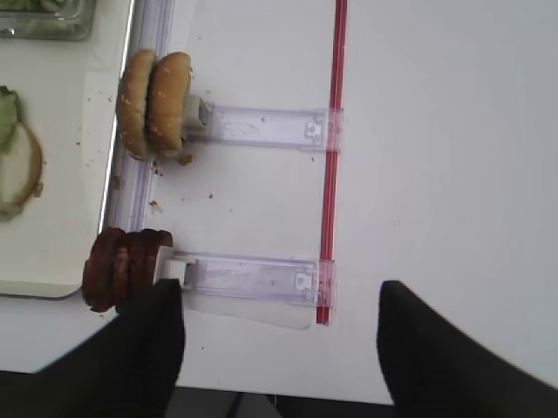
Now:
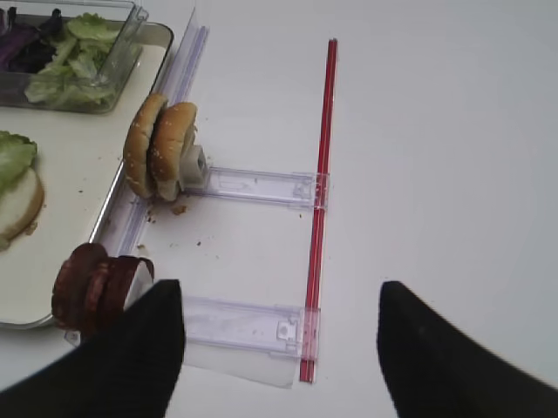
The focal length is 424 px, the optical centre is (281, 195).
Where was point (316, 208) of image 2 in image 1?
[329, 150]
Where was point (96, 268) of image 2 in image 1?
[116, 253]
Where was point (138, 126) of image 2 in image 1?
[129, 103]
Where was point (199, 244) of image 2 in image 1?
[210, 197]
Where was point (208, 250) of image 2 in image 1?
[221, 203]
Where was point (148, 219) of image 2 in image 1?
[155, 172]
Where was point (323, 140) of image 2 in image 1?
[334, 61]
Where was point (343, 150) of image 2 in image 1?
[357, 72]
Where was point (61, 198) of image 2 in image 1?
[60, 152]
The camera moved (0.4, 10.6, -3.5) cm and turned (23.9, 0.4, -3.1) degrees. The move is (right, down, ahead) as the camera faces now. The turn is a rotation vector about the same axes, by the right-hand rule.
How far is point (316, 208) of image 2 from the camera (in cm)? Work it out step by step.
Same point in image 1: (329, 150)
Lens distortion: small
Without the rotation = (329, 150) rotated by (-23.9, -0.4, 3.1) degrees = (326, 334)
Disparity in y = 334 - 208 = 126 px
Pixels from centre = 334 - 195 = 139 px
Depth = (focal length * move down - pixels from centre * move ahead) / disparity = (424 * 10.6 - 139 * (-3.5)) / 126 = (4494.4 - (-486.5)) / 126 = 4980.9 / 126 = 39.5 cm
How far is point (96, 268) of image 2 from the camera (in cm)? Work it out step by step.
Same point in image 1: (116, 253)
Lens distortion: small
Without the rotation = (116, 253) rotated by (-23.9, -0.4, 3.1) degrees = (77, 446)
Disparity in y = 446 - 268 = 178 px
Pixels from centre = 446 - 195 = 251 px
Depth = (focal length * move down - pixels from centre * move ahead) / disparity = (424 * 10.6 - 251 * (-3.5)) / 178 = (4494.4 - (-878.5)) / 178 = 5372.9 / 178 = 30.2 cm
